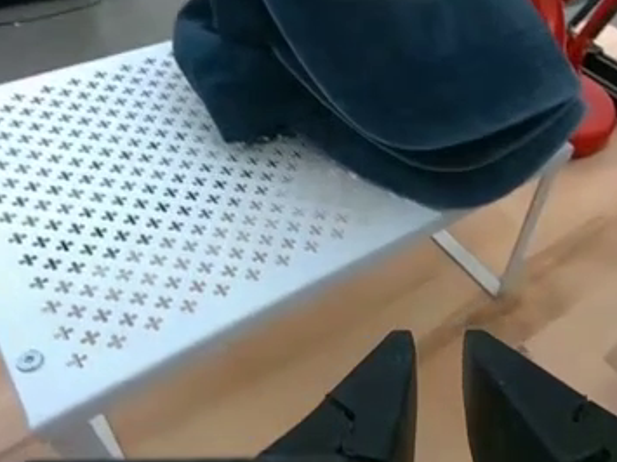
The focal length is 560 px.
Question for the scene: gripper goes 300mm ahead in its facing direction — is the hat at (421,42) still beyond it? No
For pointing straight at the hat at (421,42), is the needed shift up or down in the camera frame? Up, in the image.
